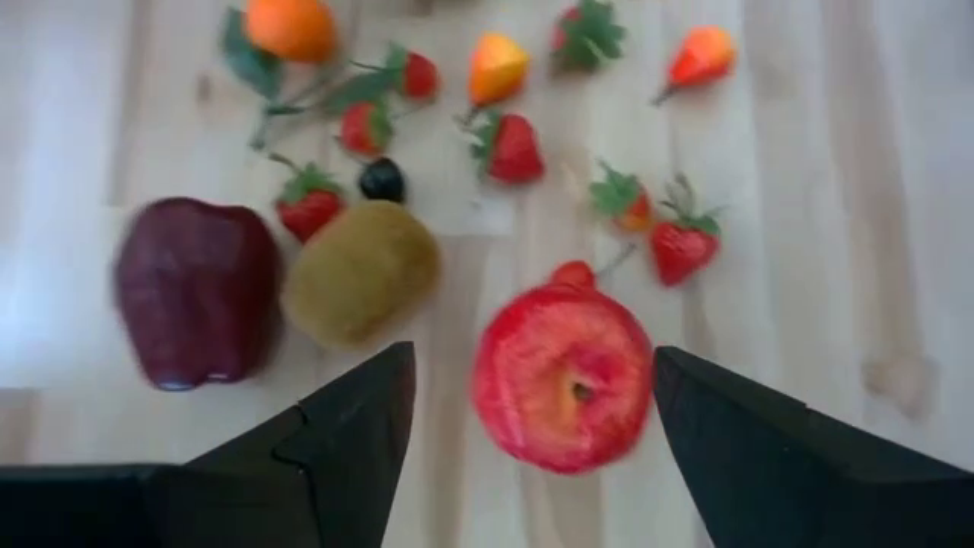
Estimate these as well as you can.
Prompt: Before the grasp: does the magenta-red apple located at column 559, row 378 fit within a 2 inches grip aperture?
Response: nope

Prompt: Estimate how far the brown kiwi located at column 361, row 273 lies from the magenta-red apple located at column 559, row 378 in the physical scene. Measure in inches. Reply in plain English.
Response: About 3.6 inches.

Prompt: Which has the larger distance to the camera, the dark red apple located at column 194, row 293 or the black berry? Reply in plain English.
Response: The black berry, it's more distant.

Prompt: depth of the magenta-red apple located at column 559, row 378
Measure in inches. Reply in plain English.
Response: Close to 7.2 inches.

